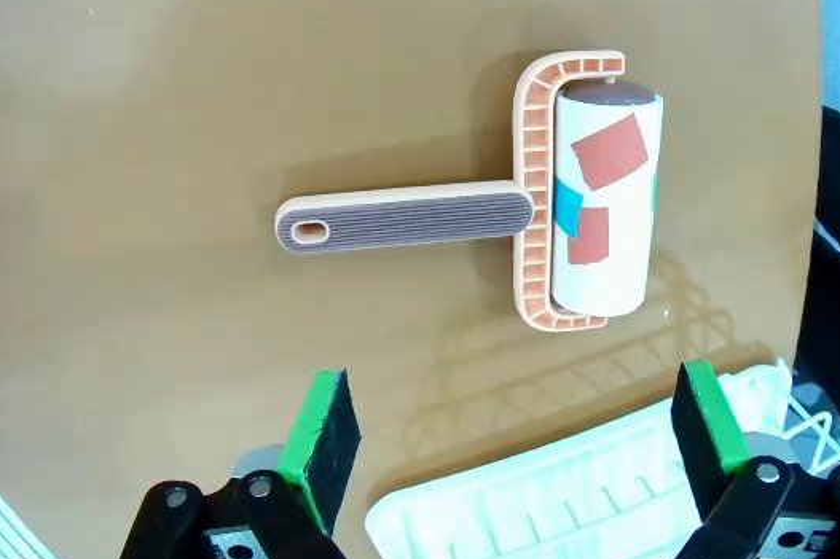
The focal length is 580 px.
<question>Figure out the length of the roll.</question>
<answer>10.7 cm</answer>
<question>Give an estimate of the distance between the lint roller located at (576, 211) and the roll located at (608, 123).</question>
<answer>4.3 cm</answer>
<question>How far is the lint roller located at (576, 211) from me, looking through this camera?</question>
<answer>25.0 cm</answer>
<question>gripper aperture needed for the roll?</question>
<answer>4.5 cm</answer>
